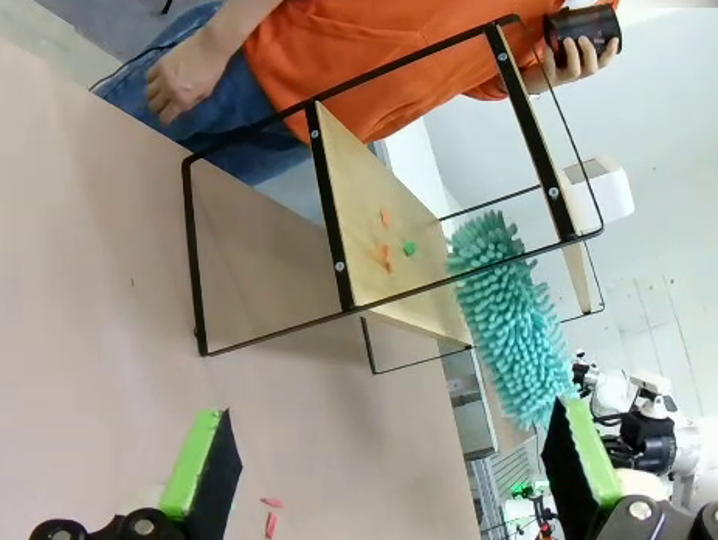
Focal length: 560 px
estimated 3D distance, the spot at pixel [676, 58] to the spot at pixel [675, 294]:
1.559 m
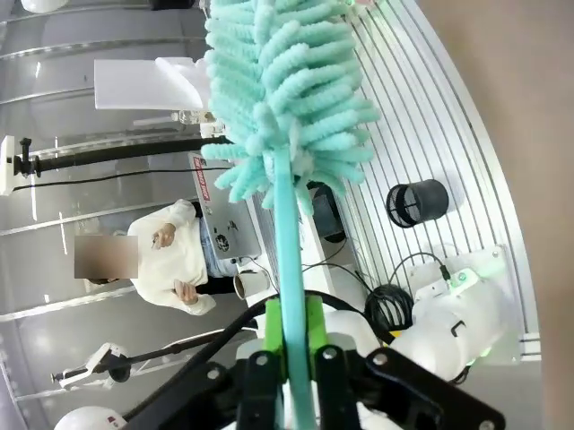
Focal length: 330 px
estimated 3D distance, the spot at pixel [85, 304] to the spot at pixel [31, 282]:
0.512 m
